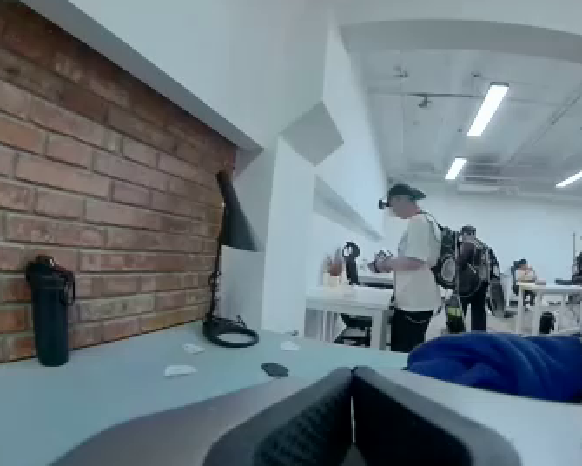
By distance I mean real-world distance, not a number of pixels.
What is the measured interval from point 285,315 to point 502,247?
477.8cm

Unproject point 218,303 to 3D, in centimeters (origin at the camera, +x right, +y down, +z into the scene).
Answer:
(-29.2, 27.4, 103.3)

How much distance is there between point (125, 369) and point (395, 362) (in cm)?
63.7

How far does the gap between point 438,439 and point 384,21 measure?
1.500 m

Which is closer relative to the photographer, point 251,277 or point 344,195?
point 251,277

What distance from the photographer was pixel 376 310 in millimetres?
1433

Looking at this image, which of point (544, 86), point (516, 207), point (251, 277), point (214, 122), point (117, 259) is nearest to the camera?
point (117, 259)

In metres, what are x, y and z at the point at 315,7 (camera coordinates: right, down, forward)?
(0.064, -1.085, 1.046)

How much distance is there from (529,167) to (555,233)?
142.0 cm

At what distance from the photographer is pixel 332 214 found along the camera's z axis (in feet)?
7.577

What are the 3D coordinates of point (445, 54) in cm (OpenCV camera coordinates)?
(153.7, -192.8, 214.2)

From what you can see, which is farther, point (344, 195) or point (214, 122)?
point (344, 195)

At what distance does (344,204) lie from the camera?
2168 millimetres

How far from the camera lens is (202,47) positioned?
66.1 centimetres

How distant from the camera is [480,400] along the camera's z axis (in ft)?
0.199

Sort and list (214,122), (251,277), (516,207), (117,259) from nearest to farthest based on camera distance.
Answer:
(117,259)
(214,122)
(251,277)
(516,207)

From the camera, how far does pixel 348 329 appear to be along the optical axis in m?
2.559

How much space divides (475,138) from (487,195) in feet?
4.182

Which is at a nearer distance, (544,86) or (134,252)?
(134,252)

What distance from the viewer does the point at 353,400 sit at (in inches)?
3.77

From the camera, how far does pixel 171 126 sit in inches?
30.21

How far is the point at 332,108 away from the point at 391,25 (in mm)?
570

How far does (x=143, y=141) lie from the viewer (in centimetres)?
69.1
